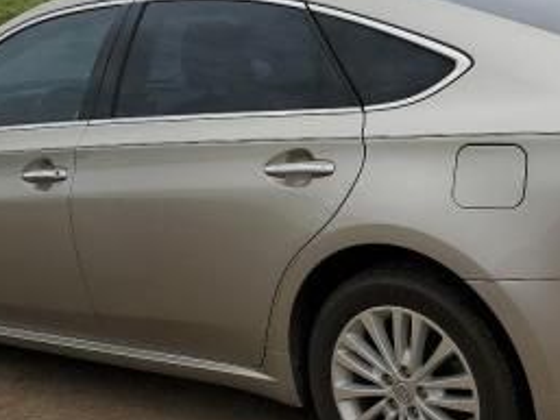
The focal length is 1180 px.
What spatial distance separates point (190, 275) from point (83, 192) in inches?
22.1

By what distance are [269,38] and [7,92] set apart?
1.35 meters

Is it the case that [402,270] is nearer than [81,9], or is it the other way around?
[402,270]

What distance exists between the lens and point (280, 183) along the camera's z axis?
3.63m

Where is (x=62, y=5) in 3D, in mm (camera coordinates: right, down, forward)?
(-835, -787, 4610)

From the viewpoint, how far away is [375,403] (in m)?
3.57

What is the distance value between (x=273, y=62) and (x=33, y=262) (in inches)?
51.9

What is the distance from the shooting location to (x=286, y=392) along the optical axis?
384cm

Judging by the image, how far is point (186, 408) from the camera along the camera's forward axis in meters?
4.58

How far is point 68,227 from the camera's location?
430cm

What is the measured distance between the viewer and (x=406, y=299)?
334 cm

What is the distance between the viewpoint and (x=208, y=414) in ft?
14.8

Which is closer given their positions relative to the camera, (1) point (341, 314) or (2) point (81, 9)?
(1) point (341, 314)

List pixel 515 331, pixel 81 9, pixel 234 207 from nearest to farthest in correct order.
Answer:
pixel 515 331
pixel 234 207
pixel 81 9

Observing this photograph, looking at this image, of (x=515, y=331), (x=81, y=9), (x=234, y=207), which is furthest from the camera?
(x=81, y=9)

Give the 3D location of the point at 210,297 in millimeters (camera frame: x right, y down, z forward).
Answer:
(-228, 287, 3902)

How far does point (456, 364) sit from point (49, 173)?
70.4 inches

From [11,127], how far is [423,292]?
2020 mm

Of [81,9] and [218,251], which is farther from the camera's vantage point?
[81,9]

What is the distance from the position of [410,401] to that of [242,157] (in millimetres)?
937

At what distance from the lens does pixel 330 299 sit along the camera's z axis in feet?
11.7

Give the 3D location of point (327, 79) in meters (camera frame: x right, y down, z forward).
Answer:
(0.15, -0.40, 3.64)

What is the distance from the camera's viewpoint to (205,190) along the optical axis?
383cm
